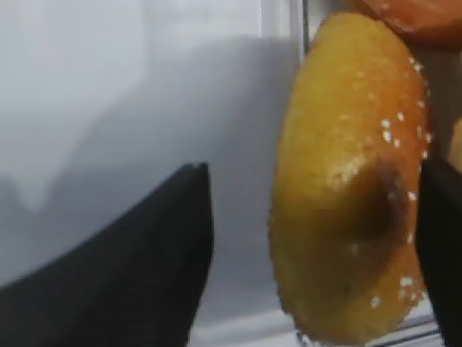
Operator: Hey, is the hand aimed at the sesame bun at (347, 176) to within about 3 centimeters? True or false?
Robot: true
